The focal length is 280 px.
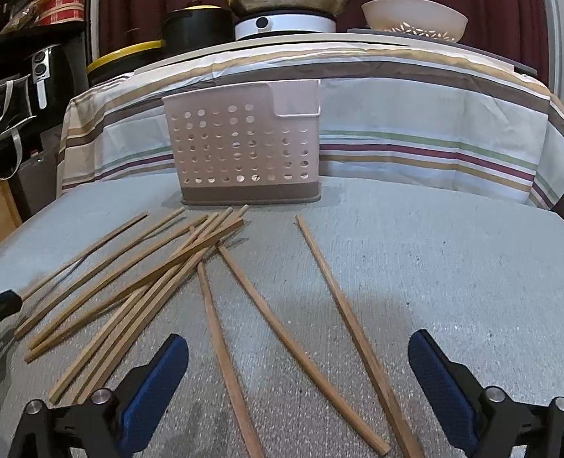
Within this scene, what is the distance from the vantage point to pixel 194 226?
1.000 feet

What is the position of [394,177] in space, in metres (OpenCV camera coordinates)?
(0.198, -0.096, 0.465)

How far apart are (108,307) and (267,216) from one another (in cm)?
18.6

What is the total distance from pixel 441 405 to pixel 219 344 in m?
0.128

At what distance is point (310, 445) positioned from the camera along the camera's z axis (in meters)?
0.103

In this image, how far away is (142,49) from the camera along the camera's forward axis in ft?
2.121

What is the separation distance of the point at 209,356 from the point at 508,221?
0.369 m

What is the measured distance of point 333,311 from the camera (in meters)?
0.180

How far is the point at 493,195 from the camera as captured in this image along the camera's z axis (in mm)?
386

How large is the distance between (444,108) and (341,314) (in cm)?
40.5

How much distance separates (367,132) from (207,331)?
0.410 m

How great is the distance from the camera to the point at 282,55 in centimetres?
42.7

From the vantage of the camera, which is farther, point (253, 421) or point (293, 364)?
point (293, 364)

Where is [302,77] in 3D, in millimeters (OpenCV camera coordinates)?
(31, -263, 430)

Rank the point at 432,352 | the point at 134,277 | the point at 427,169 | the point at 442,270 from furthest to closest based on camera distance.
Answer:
the point at 427,169, the point at 134,277, the point at 442,270, the point at 432,352

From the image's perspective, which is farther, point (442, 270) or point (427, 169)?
point (427, 169)

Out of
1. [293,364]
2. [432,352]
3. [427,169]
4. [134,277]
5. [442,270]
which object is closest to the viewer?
[432,352]

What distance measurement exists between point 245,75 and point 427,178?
37.4cm

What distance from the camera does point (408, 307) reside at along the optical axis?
0.176m

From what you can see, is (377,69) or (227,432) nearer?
(227,432)

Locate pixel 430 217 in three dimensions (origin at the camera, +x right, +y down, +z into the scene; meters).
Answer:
(0.168, -0.017, 0.286)

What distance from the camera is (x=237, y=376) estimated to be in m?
0.142

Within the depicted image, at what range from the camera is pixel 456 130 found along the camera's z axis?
38.9cm
